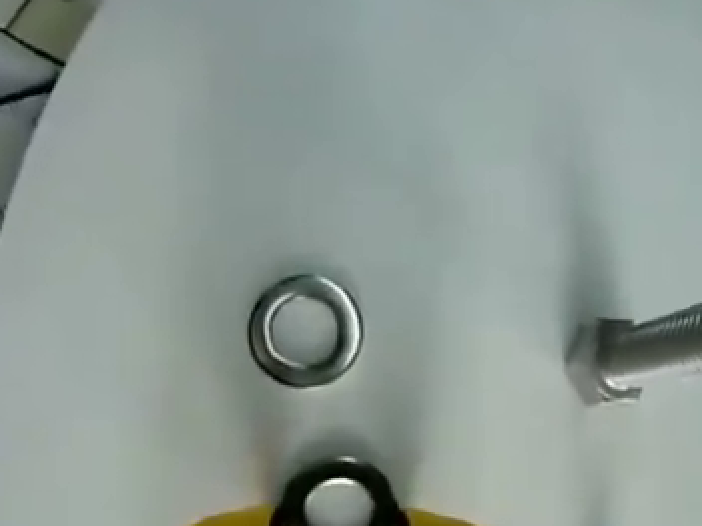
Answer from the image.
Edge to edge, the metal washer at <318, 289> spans 3.5 centimeters.
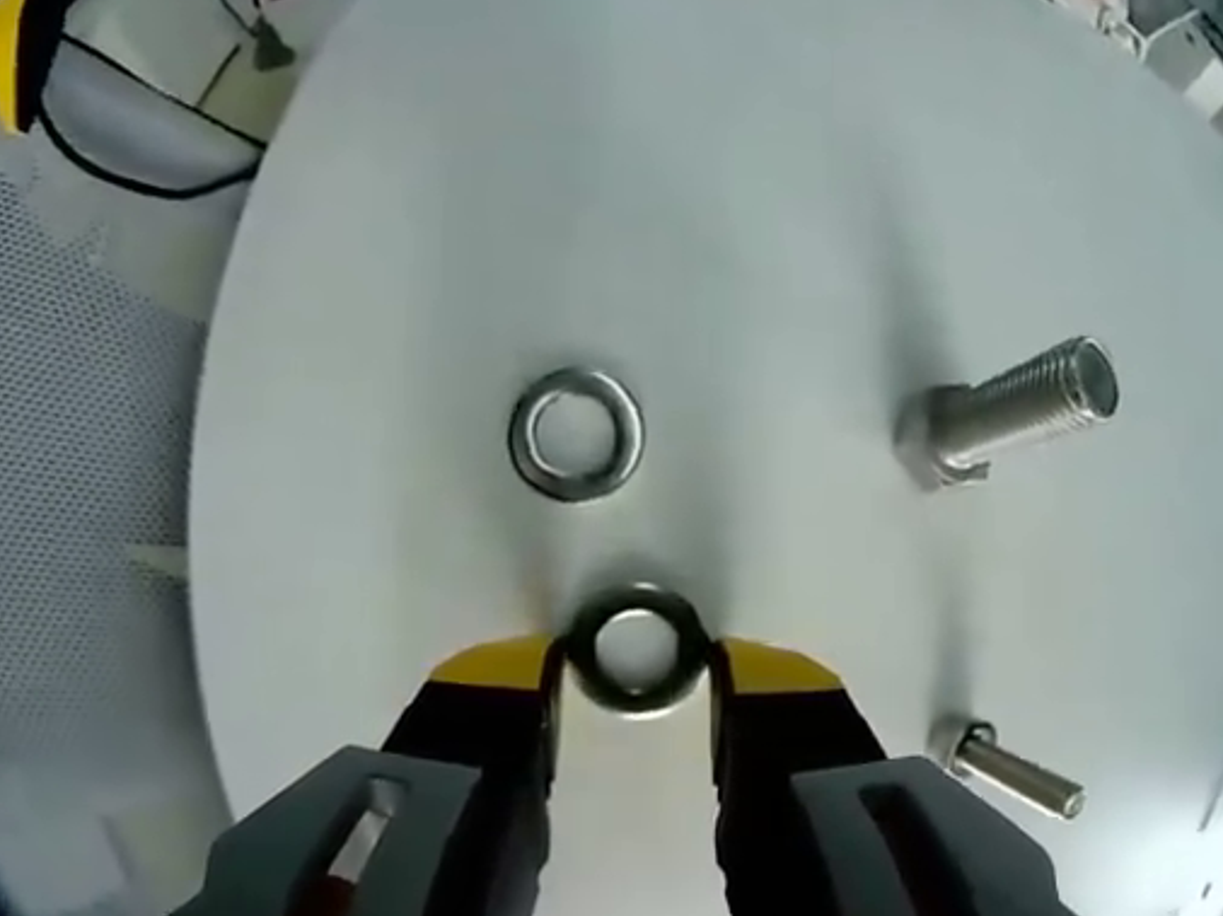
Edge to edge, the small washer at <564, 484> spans 3.6 centimeters.
